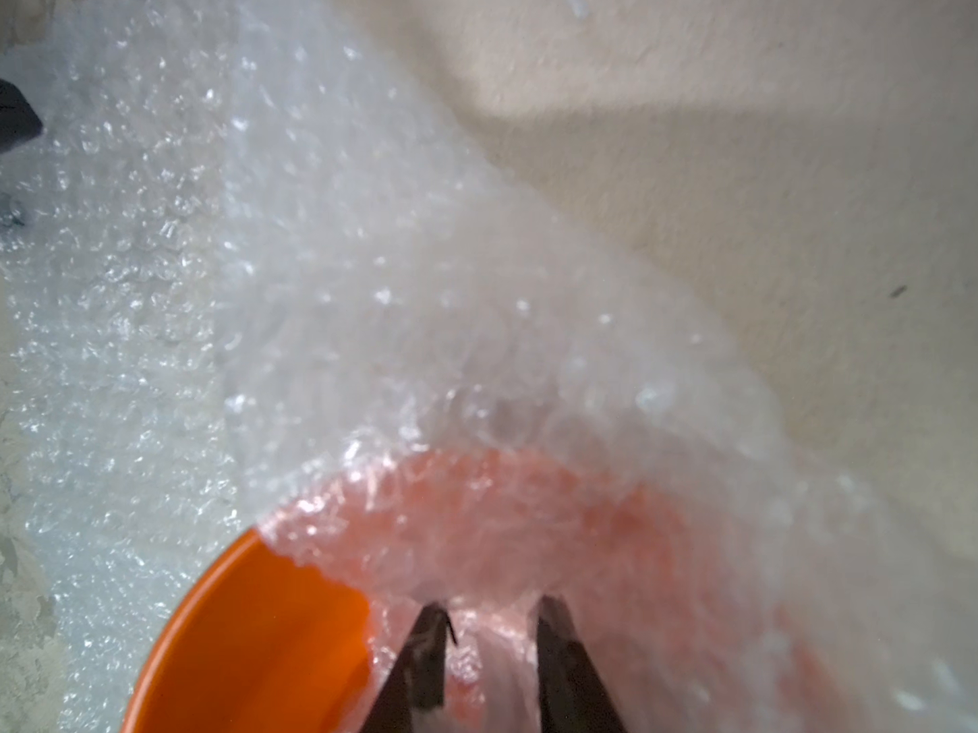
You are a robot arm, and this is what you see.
<question>Vertical misalignment, gripper frame, to the bubble wrap at <196, 96>: how much and which way?</question>
<answer>Up: 9.7 cm</answer>
<question>Would the bubble wrap at <196, 96> remain out ahead of the end effector after it moves 20 cm forward? Yes or no?</question>
<answer>No</answer>
<question>Does the end effector need a leftward or rightward shift to align with the bubble wrap at <196, 96>?</question>
<answer>Left</answer>
